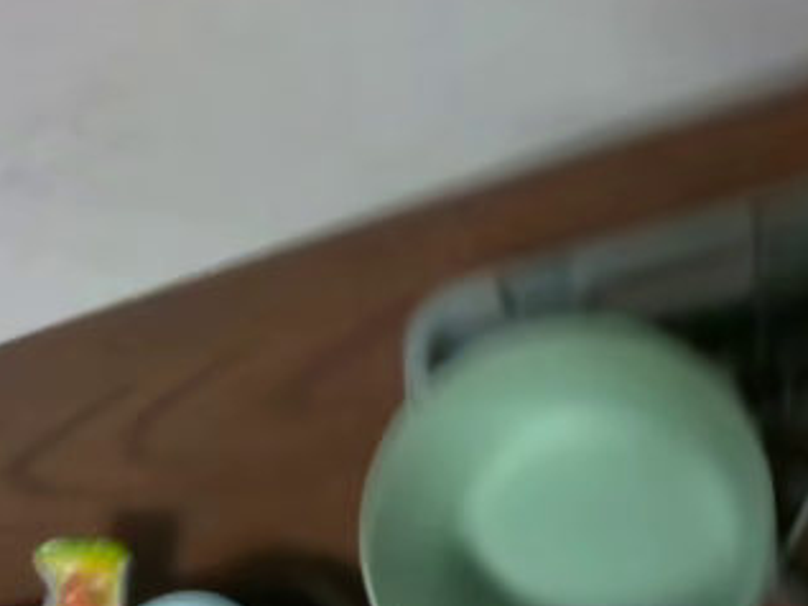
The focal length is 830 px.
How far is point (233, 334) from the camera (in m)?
0.501
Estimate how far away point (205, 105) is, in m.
0.409
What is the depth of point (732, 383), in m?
0.352
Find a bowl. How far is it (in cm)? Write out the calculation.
Pixel: (569, 500)
Edges: (360, 530), (773, 530)
Size in the image = 773 − 360 = 413 px
Real size ≈ 12.6 cm
Distance from the camera = focal length × real size ÷ size in the image = 830 × 12.6 ÷ 413 = 25.3 cm
